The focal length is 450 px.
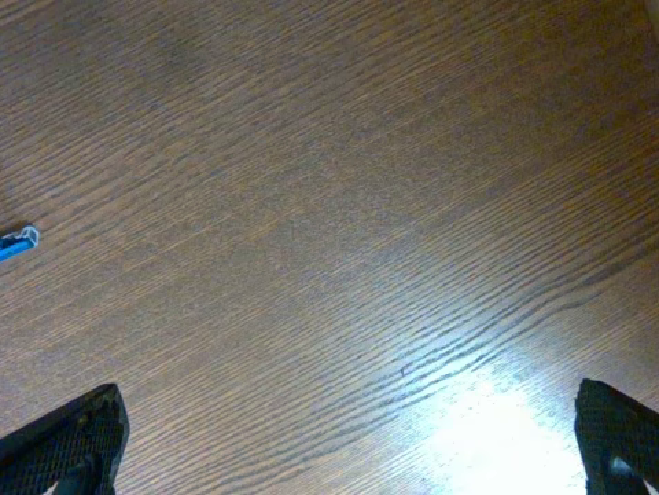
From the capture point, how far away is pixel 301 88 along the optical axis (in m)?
0.23

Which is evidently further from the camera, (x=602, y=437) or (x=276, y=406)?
(x=276, y=406)

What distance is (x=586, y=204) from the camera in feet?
0.85

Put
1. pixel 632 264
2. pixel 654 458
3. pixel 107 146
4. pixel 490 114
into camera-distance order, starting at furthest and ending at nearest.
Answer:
pixel 632 264
pixel 490 114
pixel 107 146
pixel 654 458

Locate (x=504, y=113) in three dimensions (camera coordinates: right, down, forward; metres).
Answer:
(0.098, -0.075, 0.246)

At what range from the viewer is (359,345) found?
25.2cm

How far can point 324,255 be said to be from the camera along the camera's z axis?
9.57 inches

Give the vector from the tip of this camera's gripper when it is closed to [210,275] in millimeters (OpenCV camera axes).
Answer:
(-64, -20, 142)

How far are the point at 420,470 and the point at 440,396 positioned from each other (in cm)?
4.8

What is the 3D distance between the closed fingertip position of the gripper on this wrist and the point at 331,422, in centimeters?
17.4

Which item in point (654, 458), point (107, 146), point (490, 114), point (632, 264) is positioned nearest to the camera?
point (654, 458)

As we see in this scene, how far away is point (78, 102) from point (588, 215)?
0.933 ft

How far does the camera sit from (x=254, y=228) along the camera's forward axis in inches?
9.33

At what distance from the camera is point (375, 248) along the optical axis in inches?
9.69

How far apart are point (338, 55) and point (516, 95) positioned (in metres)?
0.10

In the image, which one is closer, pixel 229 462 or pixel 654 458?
pixel 654 458

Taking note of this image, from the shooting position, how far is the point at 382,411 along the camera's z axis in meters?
0.26

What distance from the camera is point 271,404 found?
25.0 cm

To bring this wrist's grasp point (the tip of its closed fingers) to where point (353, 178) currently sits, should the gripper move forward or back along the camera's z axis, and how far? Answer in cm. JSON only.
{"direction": "forward", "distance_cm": 14.5}

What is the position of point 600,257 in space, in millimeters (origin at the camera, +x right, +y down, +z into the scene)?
(164, 6, 265)

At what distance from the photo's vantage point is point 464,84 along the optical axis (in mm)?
242

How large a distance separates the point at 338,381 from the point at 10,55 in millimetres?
233

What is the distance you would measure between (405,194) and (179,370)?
15.5 centimetres

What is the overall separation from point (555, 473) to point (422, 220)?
0.614 ft

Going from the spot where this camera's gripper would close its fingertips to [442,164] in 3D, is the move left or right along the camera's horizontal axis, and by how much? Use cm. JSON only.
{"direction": "right", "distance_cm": 6.1}

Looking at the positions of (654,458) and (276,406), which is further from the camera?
(276,406)

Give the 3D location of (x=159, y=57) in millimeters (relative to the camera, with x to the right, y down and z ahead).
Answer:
(-84, -94, 221)
